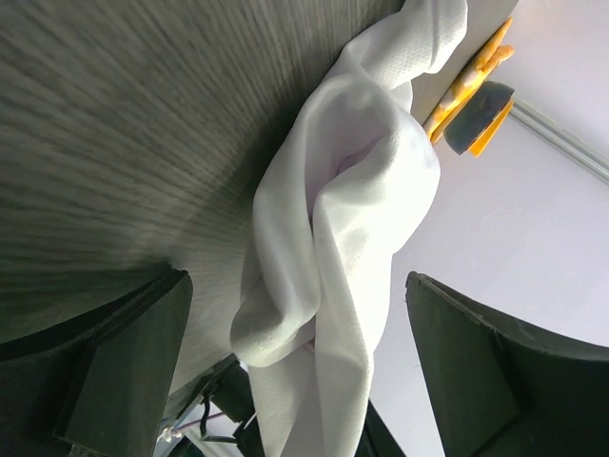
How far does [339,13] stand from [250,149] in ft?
0.172

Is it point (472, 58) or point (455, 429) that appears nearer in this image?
point (455, 429)

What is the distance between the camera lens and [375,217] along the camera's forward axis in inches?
5.68

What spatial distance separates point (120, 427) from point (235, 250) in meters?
0.120

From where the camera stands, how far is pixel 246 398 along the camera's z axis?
514 millimetres

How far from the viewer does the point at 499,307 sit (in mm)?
798

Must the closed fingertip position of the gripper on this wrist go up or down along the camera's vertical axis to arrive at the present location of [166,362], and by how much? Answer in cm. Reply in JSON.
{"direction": "down", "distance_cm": 2.5}

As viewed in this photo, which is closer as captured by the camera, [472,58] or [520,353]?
[520,353]

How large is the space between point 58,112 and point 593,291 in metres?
0.988

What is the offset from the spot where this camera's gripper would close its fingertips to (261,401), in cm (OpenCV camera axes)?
(-1.7, 6.0, 2.0)

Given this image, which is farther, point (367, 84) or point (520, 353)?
point (367, 84)

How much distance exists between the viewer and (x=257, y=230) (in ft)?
0.418

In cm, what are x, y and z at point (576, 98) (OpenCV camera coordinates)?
(52.2, -25.5, 71.3)

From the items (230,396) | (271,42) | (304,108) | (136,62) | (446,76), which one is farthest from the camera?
(230,396)

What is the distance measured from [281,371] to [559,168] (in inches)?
35.49

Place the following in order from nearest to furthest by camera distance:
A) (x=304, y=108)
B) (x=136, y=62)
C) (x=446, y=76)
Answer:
(x=136, y=62)
(x=304, y=108)
(x=446, y=76)

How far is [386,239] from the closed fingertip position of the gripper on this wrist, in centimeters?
4.2

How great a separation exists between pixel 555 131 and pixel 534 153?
59mm

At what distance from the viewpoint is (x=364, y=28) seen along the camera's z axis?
0.144m

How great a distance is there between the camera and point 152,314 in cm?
10.9

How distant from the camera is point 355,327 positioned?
5.12 inches

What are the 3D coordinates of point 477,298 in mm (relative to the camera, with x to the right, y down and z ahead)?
(371, 147, 803)

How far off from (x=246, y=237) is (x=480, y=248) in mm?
740

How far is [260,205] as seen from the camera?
0.421ft

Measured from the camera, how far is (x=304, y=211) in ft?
0.421

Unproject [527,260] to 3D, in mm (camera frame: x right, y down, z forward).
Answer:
(483, 65, 806)

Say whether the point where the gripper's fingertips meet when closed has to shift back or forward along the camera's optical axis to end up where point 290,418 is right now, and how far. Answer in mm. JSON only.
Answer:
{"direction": "forward", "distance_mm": 19}
